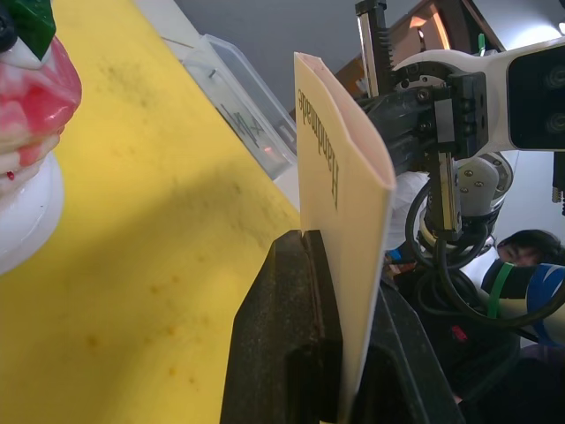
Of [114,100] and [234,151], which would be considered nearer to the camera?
[114,100]

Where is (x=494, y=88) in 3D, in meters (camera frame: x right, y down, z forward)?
(0.100, -0.057, 0.160)

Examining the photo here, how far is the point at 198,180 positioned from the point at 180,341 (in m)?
0.14

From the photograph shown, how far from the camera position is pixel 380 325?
62 mm

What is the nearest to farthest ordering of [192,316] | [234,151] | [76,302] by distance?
1. [76,302]
2. [192,316]
3. [234,151]

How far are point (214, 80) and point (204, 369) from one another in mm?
351

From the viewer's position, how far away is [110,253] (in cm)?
18.2

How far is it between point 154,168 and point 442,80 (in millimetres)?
194

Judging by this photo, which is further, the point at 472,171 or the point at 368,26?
the point at 472,171

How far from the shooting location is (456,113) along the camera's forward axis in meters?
0.15

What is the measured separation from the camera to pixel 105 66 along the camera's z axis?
0.922 ft

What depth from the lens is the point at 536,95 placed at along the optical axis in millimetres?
150

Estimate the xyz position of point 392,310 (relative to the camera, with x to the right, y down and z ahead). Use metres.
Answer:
(0.021, 0.019, 0.065)

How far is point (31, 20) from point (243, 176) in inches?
10.51

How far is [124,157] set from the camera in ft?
0.77

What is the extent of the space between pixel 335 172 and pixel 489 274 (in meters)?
0.34

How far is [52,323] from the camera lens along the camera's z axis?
139 millimetres

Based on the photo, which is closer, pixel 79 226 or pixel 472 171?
pixel 79 226

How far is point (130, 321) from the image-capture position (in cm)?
16.6

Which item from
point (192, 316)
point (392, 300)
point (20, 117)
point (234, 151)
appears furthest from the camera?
point (234, 151)

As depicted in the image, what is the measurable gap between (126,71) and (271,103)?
268mm

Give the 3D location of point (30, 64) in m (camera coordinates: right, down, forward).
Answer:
(-0.081, -0.047, 0.112)

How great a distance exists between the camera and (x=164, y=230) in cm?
22.5
